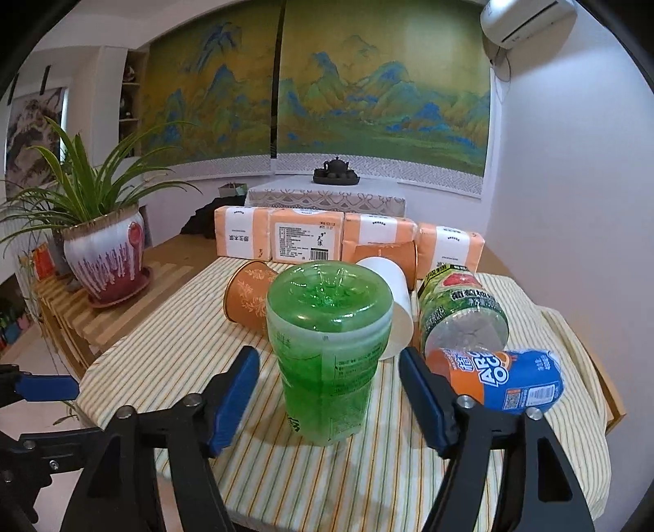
<question>How do the white paper cup at column 400, row 298 and point column 507, row 108 compare, which is closer to the camera?</question>
<answer>the white paper cup at column 400, row 298</answer>
<question>When you look at this picture and think about how far things are from the camera, which would you say is nearer, the green cup at column 329, row 351 or the green label at column 450, row 296?</question>
<answer>the green cup</answer>
<question>Please report the distance between the lens and the striped tabletop at column 171, row 360. A rough figure will do.</question>
<answer>21 cm</answer>
<question>Would you say the orange paper cup at column 249, row 295 sits under 10 cm away from the camera?</question>
<answer>nope</answer>
<question>how far away is the orange-and-blue bottle at column 502, row 380 from the camera in this shot
A rough figure will do.</question>
<answer>14 cm</answer>
<question>whats closer to the camera point column 204, row 355 or point column 254, row 438</question>
<answer>point column 254, row 438</answer>
<question>In this picture, how far from the camera is point column 290, row 322? A rough figure will do.</question>
<answer>11 cm</answer>
